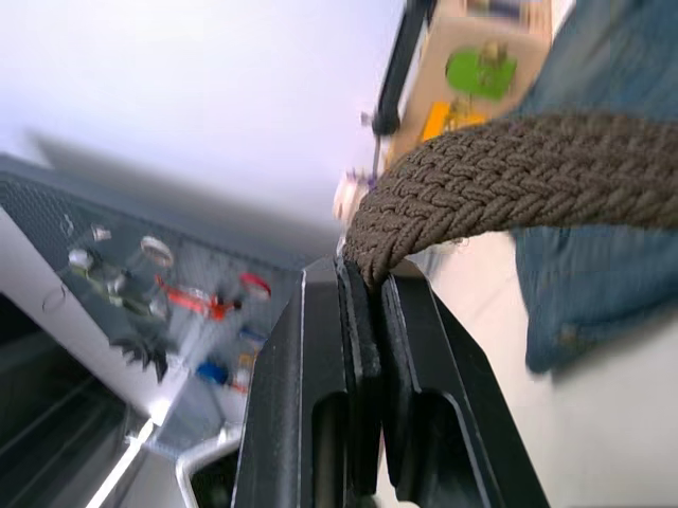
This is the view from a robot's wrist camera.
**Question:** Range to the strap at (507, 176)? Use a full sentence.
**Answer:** From where the picture was taken, the strap at (507, 176) is about 7.1 centimetres away.

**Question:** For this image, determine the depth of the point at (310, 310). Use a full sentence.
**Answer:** The point at (310, 310) has a depth from the camera of 6.7 centimetres.

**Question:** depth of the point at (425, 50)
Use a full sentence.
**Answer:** The image puts the point at (425, 50) at a depth of 47.7 centimetres.

